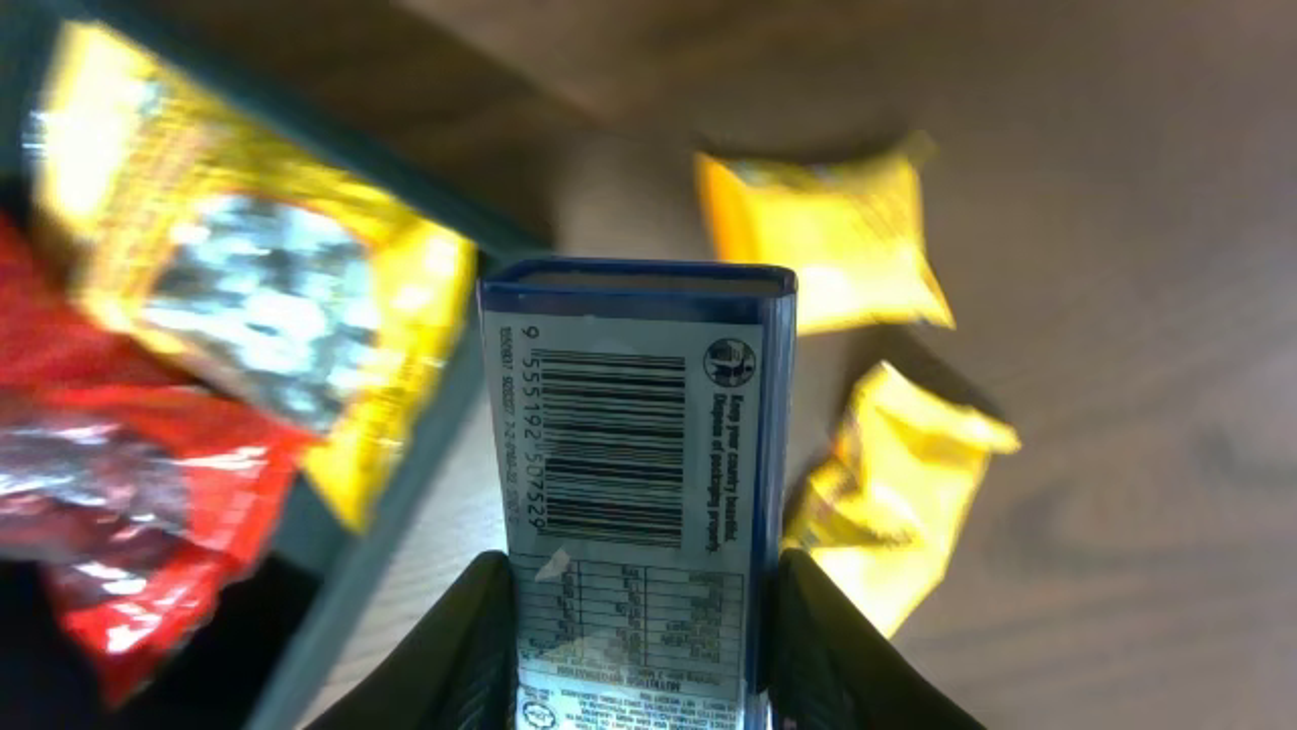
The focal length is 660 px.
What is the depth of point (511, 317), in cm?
8.1
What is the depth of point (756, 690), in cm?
9.1
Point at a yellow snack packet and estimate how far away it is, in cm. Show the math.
Location: (821, 220)
Endpoints: (715, 248), (921, 233)
Apparent size = √((921 − 715)² + (248 − 233)²) = 207 px
True size ≈ 6.6 cm
Distance = focal length × true size / apparent size = 660 × 6.6 / 207 = 21.0 cm
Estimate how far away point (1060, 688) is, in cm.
26.0
